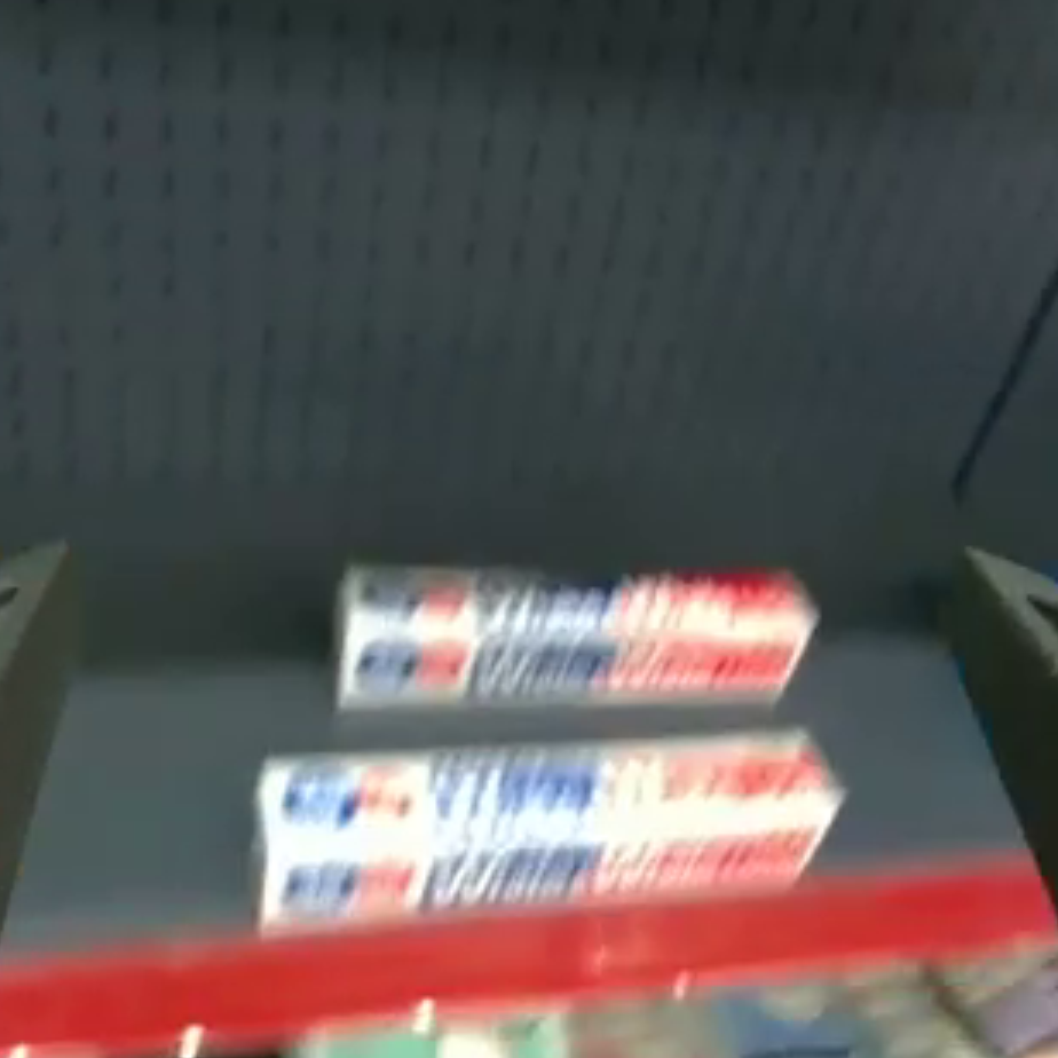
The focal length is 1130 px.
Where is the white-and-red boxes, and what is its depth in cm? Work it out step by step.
Position in the image: (547, 826)
Opposite edges: (256, 846), (841, 794)
Span in pixels = sqrt((841 - 256)**2 + (846 - 794)**2) = 587 px
Real span ~ 21.2 cm
Distance = focal length * real span / span in pixels = 1130 * 21.2 / 587 = 40.8 cm
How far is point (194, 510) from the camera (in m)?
0.59
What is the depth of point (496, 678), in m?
0.49
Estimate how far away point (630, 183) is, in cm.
56.9
